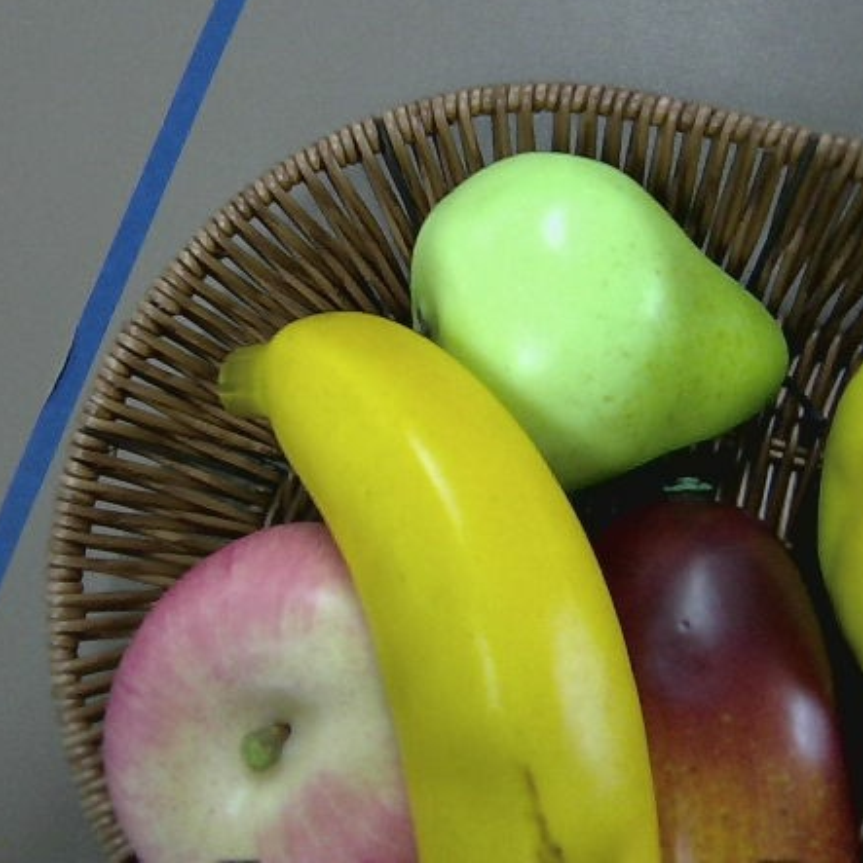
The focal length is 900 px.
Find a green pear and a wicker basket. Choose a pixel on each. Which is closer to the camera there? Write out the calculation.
Green pear: pixel (579, 320), depth ≈ 18.0 cm
Wicker basket: pixel (193, 454), depth ≈ 24.4 cm
Depths: 18.0 < 24.4
Closer: green pear
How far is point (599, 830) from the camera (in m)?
0.14
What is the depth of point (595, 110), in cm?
21.5
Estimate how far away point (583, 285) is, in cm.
18.1
